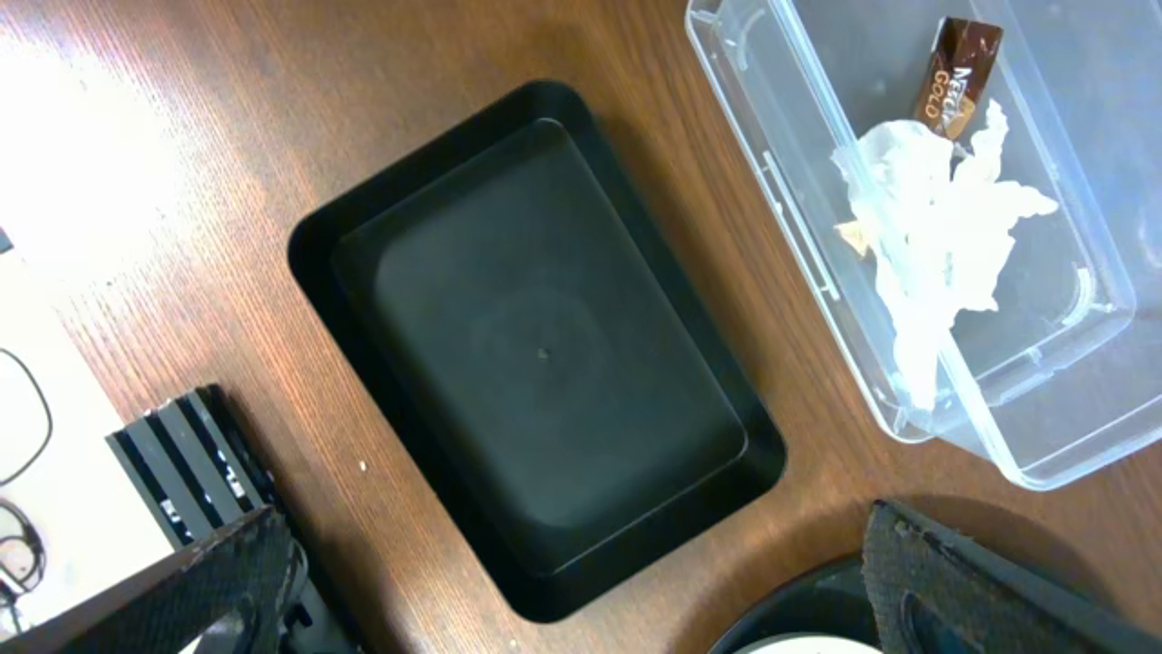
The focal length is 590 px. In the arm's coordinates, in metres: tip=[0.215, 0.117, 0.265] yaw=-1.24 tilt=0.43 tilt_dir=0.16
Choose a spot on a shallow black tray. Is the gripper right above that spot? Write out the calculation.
Shallow black tray: pixel (491, 275)
Going straight down, the gripper lands at: (547, 368)
Gap right in the image ≈ -0.034 m
Gap up in the image ≈ 0.057 m
Image right, in the arm's axes = (cos(yaw), sin(yaw)) = (cos(-1.24), sin(-1.24)) = (0.325, -0.946)
Image up, in the arm's axes = (-sin(yaw), cos(yaw)) = (0.946, 0.325)
Move = gap right * image right + gap up * image up = -0.034 * (0.325, -0.946) + 0.057 * (0.946, 0.325) = (0.043, 0.051) m
Target = tip + move = (0.215, 0.117) + (0.043, 0.051) = (0.258, 0.168) m
Distance to move = sqrt(0.043^2 + 0.051^2) = 0.067 m
Lined up (within 0.02 m)? 0.067 >= 0.02, so no
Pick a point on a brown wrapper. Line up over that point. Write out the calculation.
Brown wrapper: pixel (966, 46)
Going straight down, the gripper lands at: (547, 368)
Gap right in the image ≈ 0.252 m
Gap up in the image ≈ 0.199 m
Image right, in the arm's axes = (cos(yaw), sin(yaw)) = (cos(-1.24), sin(-1.24)) = (0.325, -0.946)
Image up, in the arm's axes = (-sin(yaw), cos(yaw)) = (0.946, 0.325)
Move = gap right * image right + gap up * image up = 0.252 * (0.325, -0.946) + 0.199 * (0.946, 0.325) = (0.270, -0.174) m
Target = tip + move = (0.215, 0.117) + (0.270, -0.174) = (0.485, -0.057) m
Distance to move = sqrt(0.270^2 + (-0.174)^2) = 0.321 m
Lined up already (within 0.02 m)? 0.321 >= 0.02, so no
